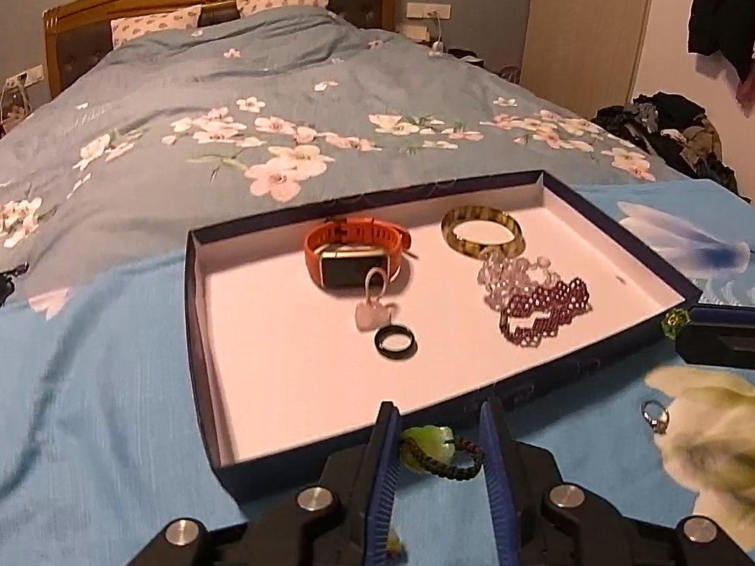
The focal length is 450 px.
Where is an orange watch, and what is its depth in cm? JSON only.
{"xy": [355, 233], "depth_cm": 31.4}
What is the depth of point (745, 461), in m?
0.195
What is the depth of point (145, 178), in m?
0.469
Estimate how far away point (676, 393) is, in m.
0.233
